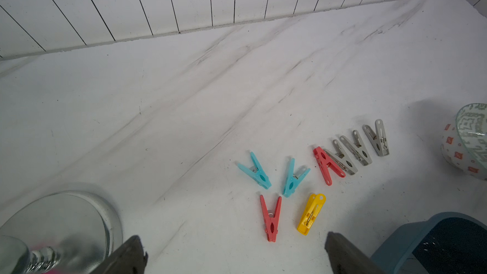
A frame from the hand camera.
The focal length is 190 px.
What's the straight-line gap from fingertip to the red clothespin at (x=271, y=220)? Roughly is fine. 17 cm.
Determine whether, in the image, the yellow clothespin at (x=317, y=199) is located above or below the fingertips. Above.
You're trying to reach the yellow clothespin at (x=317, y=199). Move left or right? Right.
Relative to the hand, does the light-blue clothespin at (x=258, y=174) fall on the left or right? Right.
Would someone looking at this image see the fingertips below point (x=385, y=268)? No.
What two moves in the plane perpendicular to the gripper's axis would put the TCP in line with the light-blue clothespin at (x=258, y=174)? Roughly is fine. Right by 4 cm, down by 8 cm.
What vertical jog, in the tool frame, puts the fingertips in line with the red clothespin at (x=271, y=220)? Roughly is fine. Down by 12 cm.
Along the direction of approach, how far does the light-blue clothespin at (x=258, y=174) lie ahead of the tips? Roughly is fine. 15 cm.
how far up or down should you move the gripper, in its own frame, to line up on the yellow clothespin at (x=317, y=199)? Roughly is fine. Down by 9 cm.
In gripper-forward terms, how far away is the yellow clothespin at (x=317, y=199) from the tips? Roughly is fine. 12 cm.
